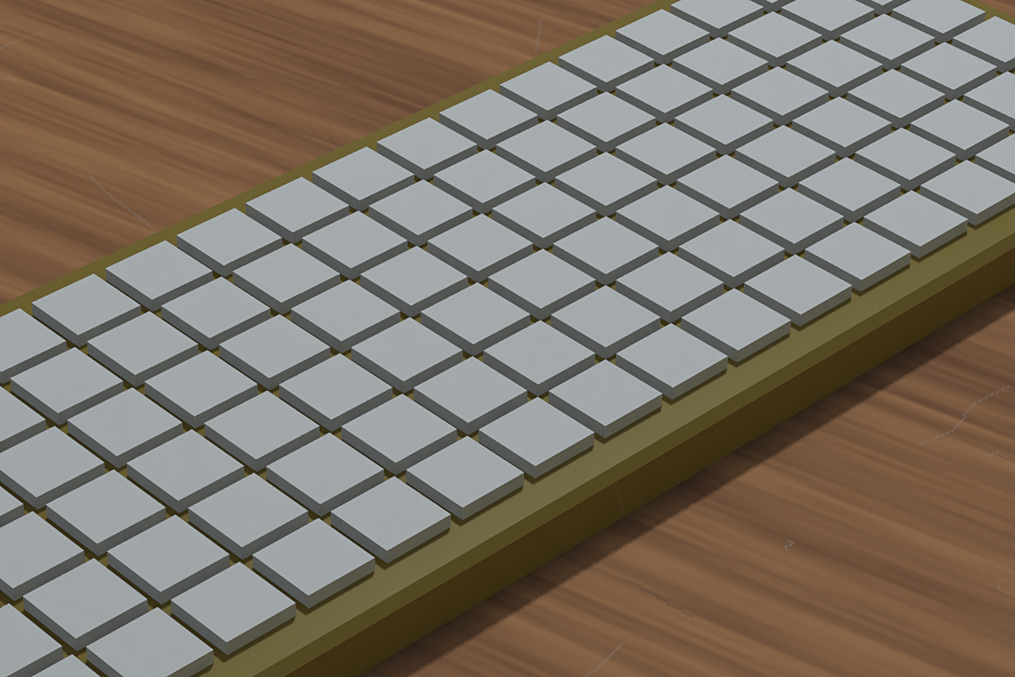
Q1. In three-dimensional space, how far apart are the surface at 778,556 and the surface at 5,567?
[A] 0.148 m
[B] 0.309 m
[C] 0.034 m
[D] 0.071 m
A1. A

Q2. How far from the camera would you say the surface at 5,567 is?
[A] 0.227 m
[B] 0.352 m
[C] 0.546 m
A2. C

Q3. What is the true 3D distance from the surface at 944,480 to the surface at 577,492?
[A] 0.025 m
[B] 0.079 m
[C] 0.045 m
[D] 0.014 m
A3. B

